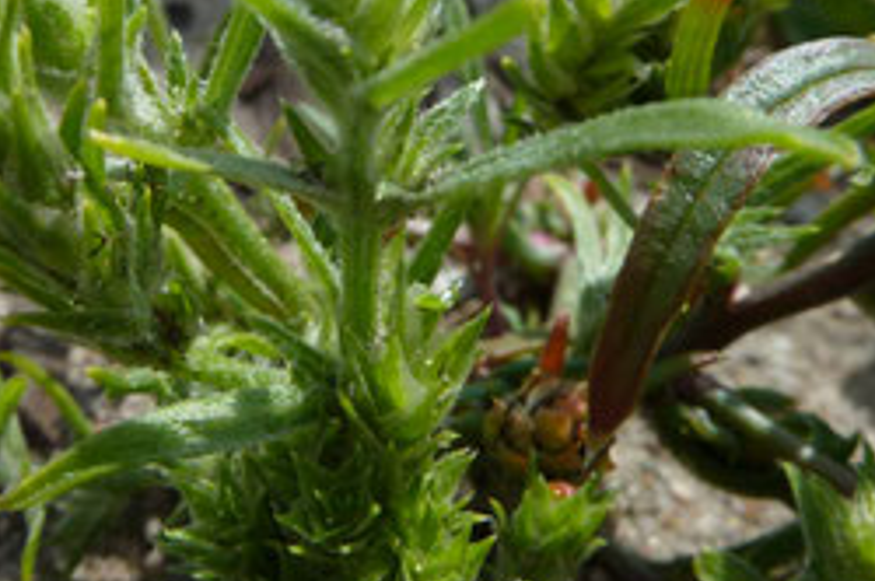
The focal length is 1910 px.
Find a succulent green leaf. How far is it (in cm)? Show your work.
Location: (642, 138)
Edge pixels: (414, 201), (848, 141)
Span in the image = √((848 - 414)² + (201 - 141)²) = 438 px
Actual span ≈ 2.3 cm
Depth = focal length × actual span / span in the image = 1910 × 2.3 / 438 = 10.0 cm
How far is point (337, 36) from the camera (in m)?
0.100
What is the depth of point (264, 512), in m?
0.119
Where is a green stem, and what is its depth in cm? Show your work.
Location: (358, 232)
Edge pixels: (358, 96), (358, 355)
Span in the image = 355 - 96 = 259 px
Actual span ≈ 1.5 cm
Depth = focal length × actual span / span in the image = 1910 × 1.5 / 259 = 11.1 cm
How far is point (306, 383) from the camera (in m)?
0.113
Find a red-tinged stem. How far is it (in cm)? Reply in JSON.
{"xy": [792, 292], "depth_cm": 13.8}
